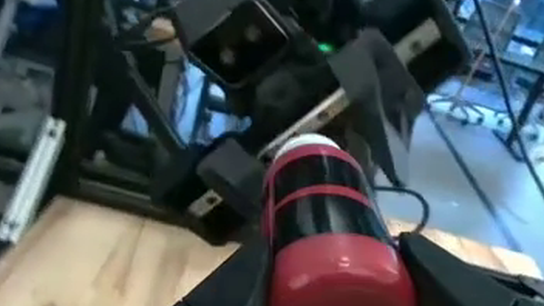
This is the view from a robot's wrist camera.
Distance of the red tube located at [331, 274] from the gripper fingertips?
From the end effector fingertips to the red tube located at [331, 274] it is 0.02 m.
